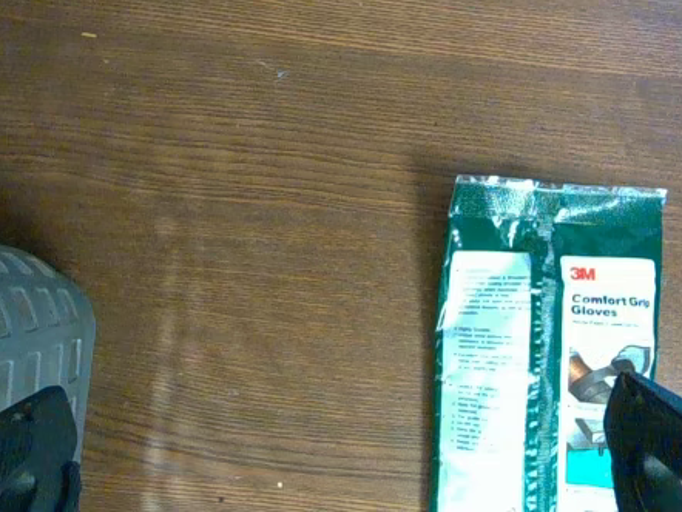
Compute the depth of the packet at x=548, y=309 in camera coordinates. Reply in plain English. -> I'd say 29.7cm.
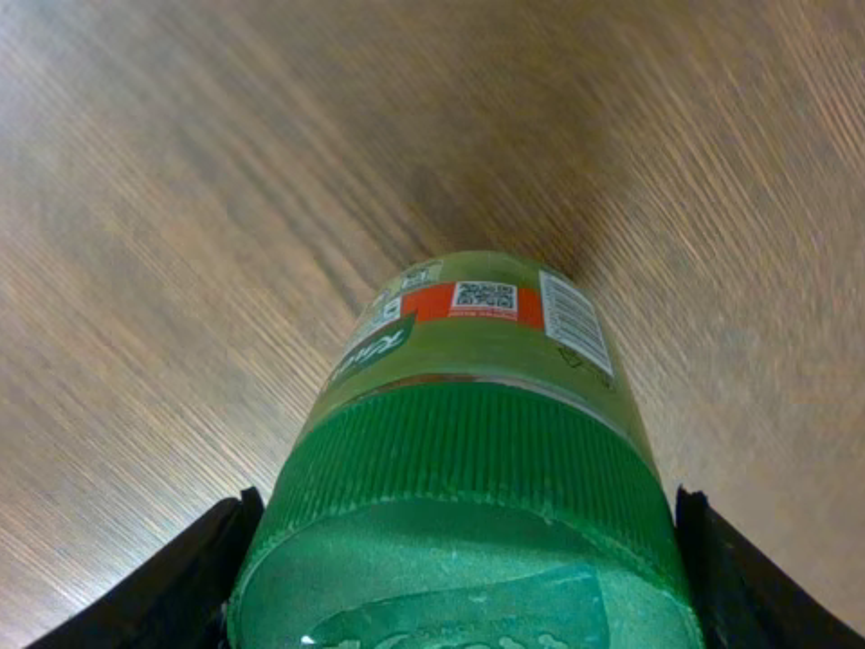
Compute the depth of the green-lidded container at x=512, y=440 in camera coordinates. Reply in plain English. -> I'd say 7.7cm.
